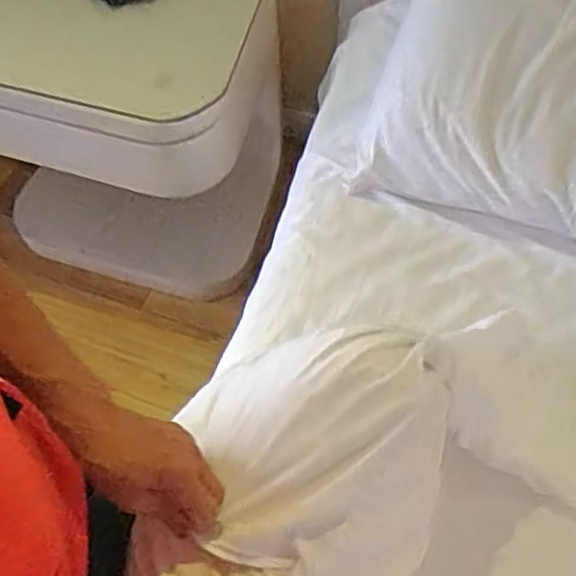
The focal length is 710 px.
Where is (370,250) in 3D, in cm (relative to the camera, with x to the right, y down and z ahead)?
(11.7, -5.3, 102.7)

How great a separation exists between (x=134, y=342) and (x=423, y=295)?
31.98 inches

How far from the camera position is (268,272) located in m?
1.022

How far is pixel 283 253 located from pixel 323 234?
0.068 metres

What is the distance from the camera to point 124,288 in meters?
1.622

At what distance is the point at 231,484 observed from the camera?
594mm

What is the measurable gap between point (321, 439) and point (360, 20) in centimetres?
91.9

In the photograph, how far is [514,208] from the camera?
3.352 ft

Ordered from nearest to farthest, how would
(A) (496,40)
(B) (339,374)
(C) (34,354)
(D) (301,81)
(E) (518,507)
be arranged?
1. (C) (34,354)
2. (B) (339,374)
3. (E) (518,507)
4. (A) (496,40)
5. (D) (301,81)

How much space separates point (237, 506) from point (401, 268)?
1.725 ft

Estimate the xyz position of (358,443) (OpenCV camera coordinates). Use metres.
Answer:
(0.057, 0.126, 0.567)

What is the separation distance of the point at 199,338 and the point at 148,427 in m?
1.021

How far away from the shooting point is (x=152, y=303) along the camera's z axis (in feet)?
5.292

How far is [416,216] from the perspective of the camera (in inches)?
41.14

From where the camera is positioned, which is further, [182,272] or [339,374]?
[182,272]

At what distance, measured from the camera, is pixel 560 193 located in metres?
0.972

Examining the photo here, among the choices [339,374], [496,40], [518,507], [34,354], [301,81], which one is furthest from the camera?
[301,81]

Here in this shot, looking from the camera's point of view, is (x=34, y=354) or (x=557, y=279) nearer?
(x=34, y=354)

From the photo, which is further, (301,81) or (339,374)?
(301,81)

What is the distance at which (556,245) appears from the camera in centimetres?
103.9

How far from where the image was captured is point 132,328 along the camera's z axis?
5.232 feet

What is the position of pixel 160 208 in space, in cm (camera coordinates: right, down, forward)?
(-30.5, -18.7, 170.1)

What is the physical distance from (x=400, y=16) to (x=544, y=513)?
83.3 cm
